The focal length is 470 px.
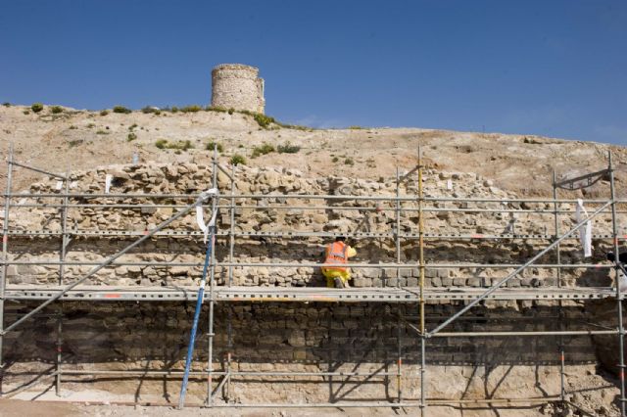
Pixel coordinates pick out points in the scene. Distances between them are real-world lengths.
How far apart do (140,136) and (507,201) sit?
693 inches

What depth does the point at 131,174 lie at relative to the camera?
7.84 meters

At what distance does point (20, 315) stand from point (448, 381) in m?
6.55

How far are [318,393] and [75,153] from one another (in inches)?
599

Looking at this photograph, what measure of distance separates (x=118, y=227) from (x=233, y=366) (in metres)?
2.90

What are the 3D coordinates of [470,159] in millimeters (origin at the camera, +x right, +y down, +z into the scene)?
(5572, -1753, 16484)

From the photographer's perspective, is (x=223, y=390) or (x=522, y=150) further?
(x=522, y=150)

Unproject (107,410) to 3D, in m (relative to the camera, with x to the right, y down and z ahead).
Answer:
(-2.84, 2.78, 6.40)

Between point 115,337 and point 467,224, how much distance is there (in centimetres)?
599

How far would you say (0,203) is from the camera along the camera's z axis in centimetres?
1095

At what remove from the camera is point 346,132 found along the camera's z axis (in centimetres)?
2266

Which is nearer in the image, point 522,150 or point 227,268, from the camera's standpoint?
point 227,268

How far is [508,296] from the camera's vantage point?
641 centimetres

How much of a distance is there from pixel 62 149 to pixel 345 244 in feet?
51.5

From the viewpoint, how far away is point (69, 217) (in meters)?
7.50

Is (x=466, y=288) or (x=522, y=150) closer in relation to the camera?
(x=466, y=288)

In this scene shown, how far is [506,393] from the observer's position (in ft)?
23.7

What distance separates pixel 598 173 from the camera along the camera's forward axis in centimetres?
668

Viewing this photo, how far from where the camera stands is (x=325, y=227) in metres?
7.79

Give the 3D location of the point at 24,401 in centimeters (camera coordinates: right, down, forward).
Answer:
(-402, 269, 648)

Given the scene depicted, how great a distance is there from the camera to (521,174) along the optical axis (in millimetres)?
13789
